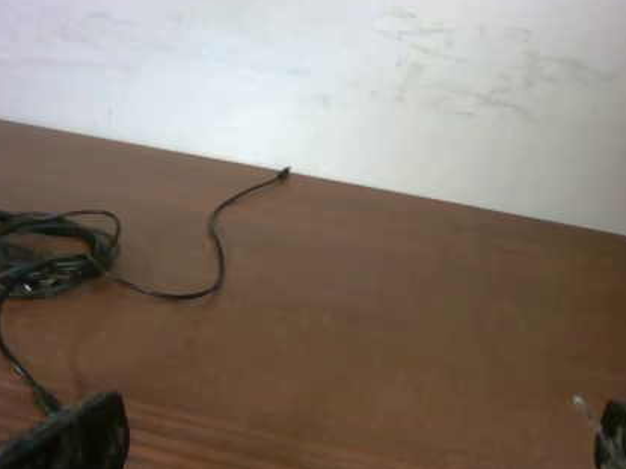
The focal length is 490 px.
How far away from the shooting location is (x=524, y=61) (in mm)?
526

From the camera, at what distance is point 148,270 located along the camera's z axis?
421mm

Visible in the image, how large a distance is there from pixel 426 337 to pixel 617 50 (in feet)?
1.29

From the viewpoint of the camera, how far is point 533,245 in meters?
0.54

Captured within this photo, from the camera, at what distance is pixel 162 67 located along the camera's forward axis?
603mm

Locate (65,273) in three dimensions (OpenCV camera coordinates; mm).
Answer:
(-183, 29, 386)

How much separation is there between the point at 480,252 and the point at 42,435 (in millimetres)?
486

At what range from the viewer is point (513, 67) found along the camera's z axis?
0.53m

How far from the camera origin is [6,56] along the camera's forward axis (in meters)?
0.63

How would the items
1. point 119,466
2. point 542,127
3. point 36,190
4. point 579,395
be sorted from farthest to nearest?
1. point 542,127
2. point 36,190
3. point 579,395
4. point 119,466

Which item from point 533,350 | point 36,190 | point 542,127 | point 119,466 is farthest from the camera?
point 542,127

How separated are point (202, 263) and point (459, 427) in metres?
0.25

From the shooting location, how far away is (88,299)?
380 millimetres

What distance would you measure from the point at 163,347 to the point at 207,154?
351 millimetres

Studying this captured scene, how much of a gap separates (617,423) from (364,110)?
0.53 m

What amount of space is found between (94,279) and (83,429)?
0.34m

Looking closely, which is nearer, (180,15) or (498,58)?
(498,58)

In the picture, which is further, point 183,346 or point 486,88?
point 486,88

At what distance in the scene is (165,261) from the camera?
434 millimetres

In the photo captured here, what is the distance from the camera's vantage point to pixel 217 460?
0.897ft

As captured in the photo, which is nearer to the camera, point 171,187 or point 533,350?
point 533,350

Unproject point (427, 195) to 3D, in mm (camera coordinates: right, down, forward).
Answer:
(148, -50, 618)

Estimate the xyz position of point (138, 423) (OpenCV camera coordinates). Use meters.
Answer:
(-0.099, 0.108, 0.290)
